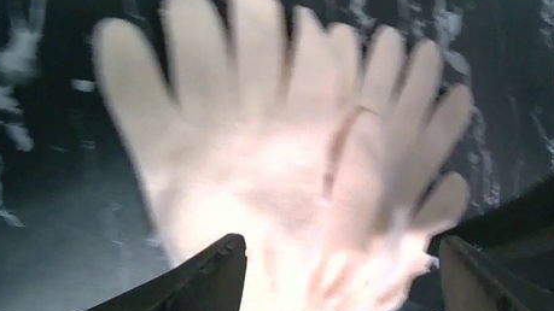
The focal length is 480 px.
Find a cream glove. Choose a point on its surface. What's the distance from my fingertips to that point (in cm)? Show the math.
Where the fingertips would meet: at (342, 245), depth ~ 14.9 cm
Cream glove: at (239, 148), depth ~ 24.0 cm
Ahead = object depth - fingertip depth = 24.0 - 14.9 = 9.1 cm
Right of the fingertips ~ -5.2 cm
Down from the fingertips ~ -3.8 cm
Straight-line distance = sqrt(ahead**2 + right**2 + down**2) = sqrt(9.1**2 + (-5.2)**2 + (-3.8)**2) = 11.1 cm
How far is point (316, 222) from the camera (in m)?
0.266
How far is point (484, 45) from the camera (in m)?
0.346
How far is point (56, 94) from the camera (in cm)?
19.8
